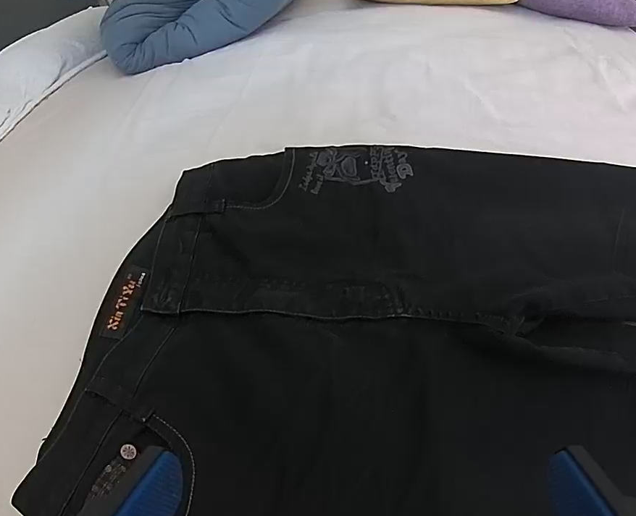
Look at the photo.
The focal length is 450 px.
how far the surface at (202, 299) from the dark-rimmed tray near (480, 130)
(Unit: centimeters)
Not visible
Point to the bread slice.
Not in view
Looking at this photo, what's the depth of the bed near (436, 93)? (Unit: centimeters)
57.0
